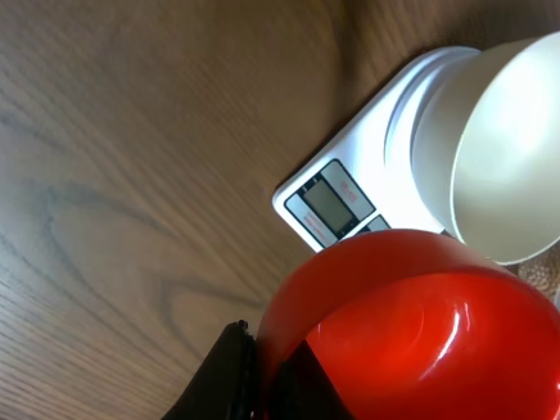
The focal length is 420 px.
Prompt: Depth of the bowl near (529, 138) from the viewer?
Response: 36.4 cm

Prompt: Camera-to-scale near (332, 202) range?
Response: 34.0 cm

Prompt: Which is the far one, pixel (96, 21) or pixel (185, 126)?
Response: Pixel (185, 126)

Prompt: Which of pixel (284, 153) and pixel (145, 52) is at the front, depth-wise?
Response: Pixel (145, 52)

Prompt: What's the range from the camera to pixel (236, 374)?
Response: 7.2 cm

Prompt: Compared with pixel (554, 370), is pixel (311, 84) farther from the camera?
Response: Yes

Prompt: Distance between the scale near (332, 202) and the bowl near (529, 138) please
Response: 18.3 cm

